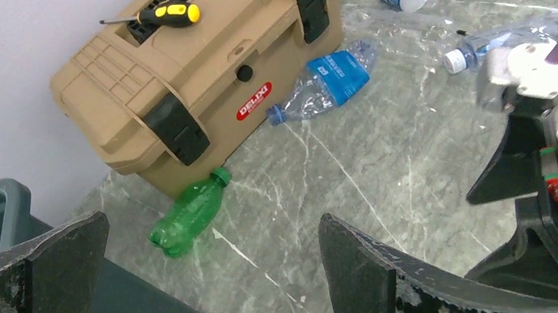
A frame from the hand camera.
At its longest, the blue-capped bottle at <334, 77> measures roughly 7.3 in.
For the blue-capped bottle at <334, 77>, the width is 3.4 in.
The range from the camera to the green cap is 23.0 in.
